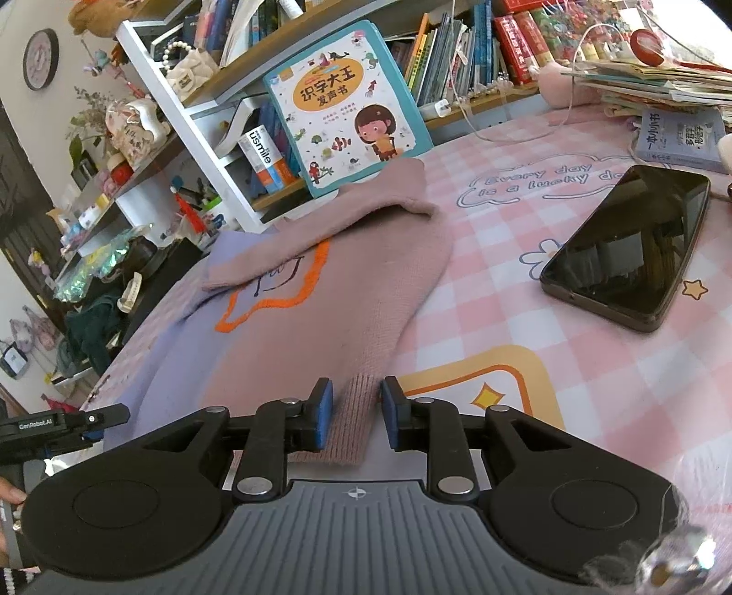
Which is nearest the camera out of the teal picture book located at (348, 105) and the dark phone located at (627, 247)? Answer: The dark phone.
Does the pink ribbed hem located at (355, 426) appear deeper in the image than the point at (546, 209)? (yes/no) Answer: No.
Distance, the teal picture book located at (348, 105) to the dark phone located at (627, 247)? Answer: 53.0cm.
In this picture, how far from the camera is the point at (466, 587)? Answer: 3.3cm.
